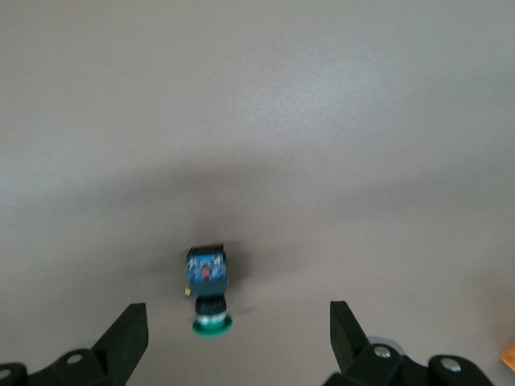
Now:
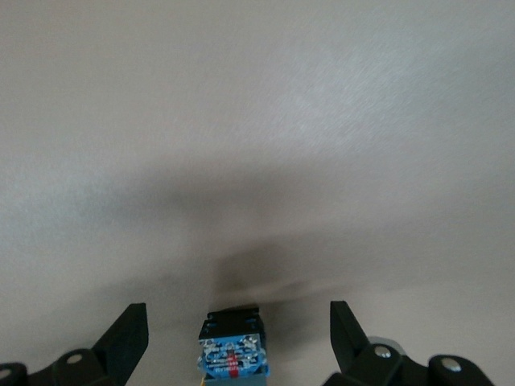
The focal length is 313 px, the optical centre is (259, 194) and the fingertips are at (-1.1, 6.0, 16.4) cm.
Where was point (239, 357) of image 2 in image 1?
[210, 269]
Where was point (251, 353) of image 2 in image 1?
[217, 267]
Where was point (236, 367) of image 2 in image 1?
[208, 275]
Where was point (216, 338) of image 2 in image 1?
[197, 255]
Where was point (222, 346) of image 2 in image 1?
[200, 261]
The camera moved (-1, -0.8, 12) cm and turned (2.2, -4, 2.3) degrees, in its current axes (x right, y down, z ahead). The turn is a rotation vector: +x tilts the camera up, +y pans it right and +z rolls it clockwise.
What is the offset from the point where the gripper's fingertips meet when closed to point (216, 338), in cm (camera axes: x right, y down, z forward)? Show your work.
Same point in image 1: (197, 255)
Lens distortion: small
With the camera's turn undone = (197, 255) rotated by (-2.2, 4, -2.3) degrees = (222, 269)
Parallax in y = 269 - 338 = -69 px
Pixels from centre = 269 - 194 = 75 px
Depth = (focal length × move down - pixels from centre × move ahead) / parallax = (313 × (-0.8) - 75 × 12) / (-69) = (-250.4 - 900) / (-69) = -1150.4 / (-69) = 16.7 cm
Right of the camera = (x - centre x) × depth / focal length = (216 - 259) × 16.7 / 313 = -2.3 cm
Down from the camera = (y - centre y) × depth / focal length = (338 - 194) × 16.7 / 313 = 7.7 cm
From the fingertips = (right, down, depth) - fingertips = (-2.3, 7.7, 16.7) - (-1.1, 6.0, 16.4) = (-1.2, 1.7, 0.3) cm
Is that point where the fingertips would close? maybe
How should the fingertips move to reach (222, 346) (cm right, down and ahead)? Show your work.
Same point in image 1: (200, 261)
Lens distortion: small
With the camera's turn undone = (200, 261) rotated by (-2.2, 4, -2.3) degrees = (225, 275)
Parallax in y = 275 - 346 = -71 px
Pixels from centre = 275 - 194 = 81 px
Depth = (focal length × move down - pixels from centre × move ahead) / parallax = (313 × (-0.8) - 81 × 12) / (-71) = (-250.4 - 972) / (-71) = -1222.4 / (-71) = 17.2 cm
Right of the camera = (x - centre x) × depth / focal length = (222 - 259) × 17.2 / 313 = -2.0 cm
Down from the camera = (y - centre y) × depth / focal length = (346 - 194) × 17.2 / 313 = 8.4 cm
From the fingertips = (right, down, depth) - fingertips = (-2.0, 8.4, 17.2) - (-1.1, 6.0, 16.4) = (-0.9, 2.4, 0.8) cm
Is that point where the fingertips would close? no
